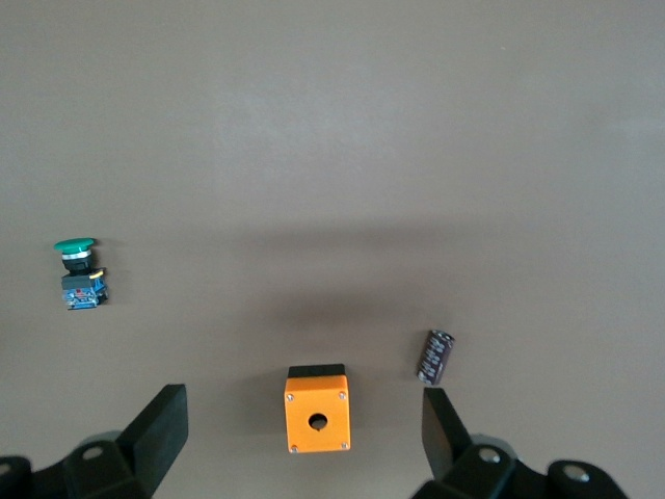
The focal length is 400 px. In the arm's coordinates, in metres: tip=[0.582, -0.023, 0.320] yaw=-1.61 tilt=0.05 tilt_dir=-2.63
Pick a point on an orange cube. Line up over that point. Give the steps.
Orange cube: at (317, 408)
Spot straight below the gripper: (316, 259)
Error right in the picture ≈ -0.002 m
Error up in the picture ≈ -0.161 m
Picture right, in the arm's axes = (cos(yaw), sin(yaw)) = (cos(-1.61), sin(-1.61)) = (-0.039, -0.999)
Picture up, in the arm's axes = (-sin(yaw), cos(yaw)) = (0.999, -0.039)
Move = error right × picture right + error up × picture up = -0.002 × (-0.039, -0.999) + (-0.161) × (0.999, -0.039) = (-0.161, 0.008) m
Goal = tip + move = (0.582, -0.023) + (-0.161, 0.008) = (0.421, -0.015) m
Length of the move = √((-0.161)² + 0.008²) = 0.161 m
Lined up already (within 0.02 m)? 0.161 ≥ 0.02, so no
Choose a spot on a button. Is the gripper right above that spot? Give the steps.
Button: at (78, 274)
Spot straight below the gripper: (316, 259)
Error right in the picture ≈ -0.270 m
Error up in the picture ≈ -0.008 m
Picture right, in the arm's axes = (cos(yaw), sin(yaw)) = (cos(-1.61), sin(-1.61)) = (-0.039, -0.999)
Picture up, in the arm's axes = (-sin(yaw), cos(yaw)) = (0.999, -0.039)
Move = error right × picture right + error up × picture up = -0.270 × (-0.039, -0.999) + (-0.008) × (0.999, -0.039) = (0.003, 0.270) m
Goal = tip + move = (0.582, -0.023) + (0.003, 0.270) = (0.585, 0.247) m
Length of the move = √(0.003² + 0.270²) = 0.270 m
Lined up (within 0.02 m)? 0.270 ≥ 0.02, so no
